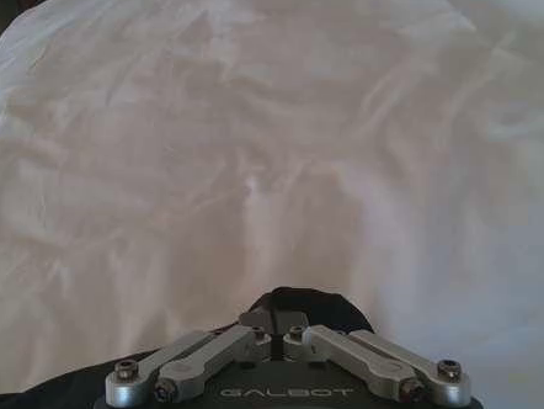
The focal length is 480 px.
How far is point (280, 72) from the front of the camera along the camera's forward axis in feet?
1.748

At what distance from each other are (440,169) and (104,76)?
1.874ft

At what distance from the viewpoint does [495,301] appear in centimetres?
24.7

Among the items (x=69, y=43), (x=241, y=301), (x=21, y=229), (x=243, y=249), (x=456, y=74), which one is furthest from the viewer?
(x=69, y=43)

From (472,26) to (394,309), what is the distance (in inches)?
12.29

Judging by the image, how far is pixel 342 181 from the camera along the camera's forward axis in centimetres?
35.3

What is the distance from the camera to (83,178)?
1.715ft

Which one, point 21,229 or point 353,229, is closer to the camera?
point 353,229

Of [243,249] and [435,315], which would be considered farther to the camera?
[243,249]

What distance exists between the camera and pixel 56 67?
85.8 centimetres

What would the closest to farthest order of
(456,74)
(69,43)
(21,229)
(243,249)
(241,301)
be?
(241,301)
(243,249)
(456,74)
(21,229)
(69,43)

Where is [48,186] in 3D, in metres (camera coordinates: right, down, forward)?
(-0.255, -0.020, 0.537)

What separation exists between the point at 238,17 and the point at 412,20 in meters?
0.258

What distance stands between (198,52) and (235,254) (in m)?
0.382

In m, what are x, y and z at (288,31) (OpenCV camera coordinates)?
(0.020, -0.210, 0.588)

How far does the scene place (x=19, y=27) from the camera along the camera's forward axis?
51.99 inches

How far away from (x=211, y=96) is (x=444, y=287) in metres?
0.368

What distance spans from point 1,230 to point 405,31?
47.4 cm

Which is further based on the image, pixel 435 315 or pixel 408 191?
pixel 408 191

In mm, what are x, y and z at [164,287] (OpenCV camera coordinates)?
(-80, 61, 351)

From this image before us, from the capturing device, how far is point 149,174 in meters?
0.483

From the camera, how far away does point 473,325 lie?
0.244 m

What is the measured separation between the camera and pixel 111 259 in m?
0.397
